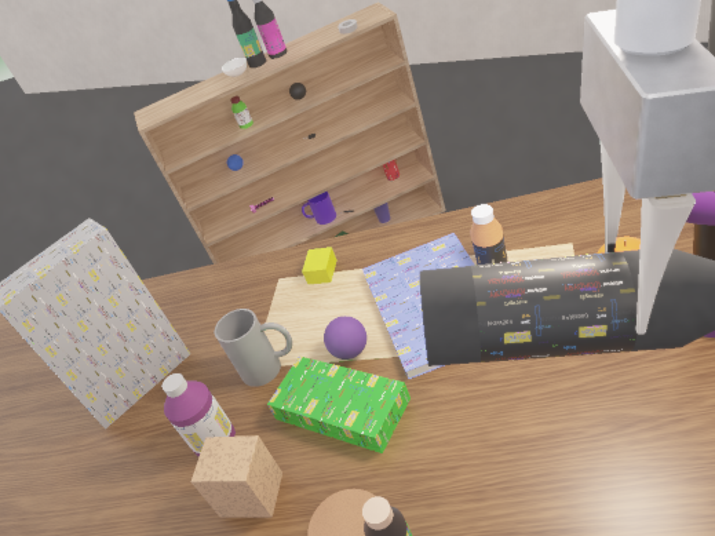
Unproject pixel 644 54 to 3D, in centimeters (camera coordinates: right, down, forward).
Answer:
(16.1, -12.0, 38.4)

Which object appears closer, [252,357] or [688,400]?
[688,400]

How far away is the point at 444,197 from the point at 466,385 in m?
1.848

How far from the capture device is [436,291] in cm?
50.4

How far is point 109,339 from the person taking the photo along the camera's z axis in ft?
3.283

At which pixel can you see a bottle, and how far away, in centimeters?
(194, 412), 88.8 centimeters

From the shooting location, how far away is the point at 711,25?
0.659 m

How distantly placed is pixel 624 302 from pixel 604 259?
3.7 cm

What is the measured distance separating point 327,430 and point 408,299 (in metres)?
0.249

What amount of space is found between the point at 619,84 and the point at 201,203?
6.501 ft

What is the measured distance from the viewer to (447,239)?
1.122 meters

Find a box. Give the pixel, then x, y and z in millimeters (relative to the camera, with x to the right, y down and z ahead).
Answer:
(340,403), at (-23, 183, 908)

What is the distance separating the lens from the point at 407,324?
100.6cm

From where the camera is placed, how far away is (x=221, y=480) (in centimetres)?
80.5

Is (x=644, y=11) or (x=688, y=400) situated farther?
(x=688, y=400)

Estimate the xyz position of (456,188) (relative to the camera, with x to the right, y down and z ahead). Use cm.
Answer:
(39.9, -32.2, 272.7)

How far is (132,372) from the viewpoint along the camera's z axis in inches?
41.30

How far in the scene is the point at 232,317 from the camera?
1.008m
